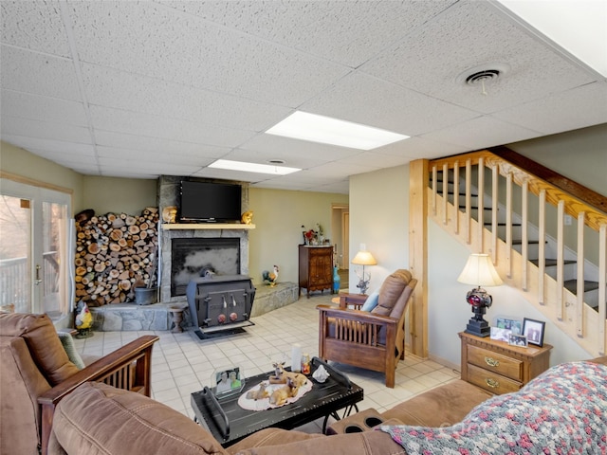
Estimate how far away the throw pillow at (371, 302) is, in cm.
335.0
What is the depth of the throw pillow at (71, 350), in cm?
193.8
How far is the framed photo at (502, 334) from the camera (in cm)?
271.7
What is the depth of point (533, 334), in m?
2.600
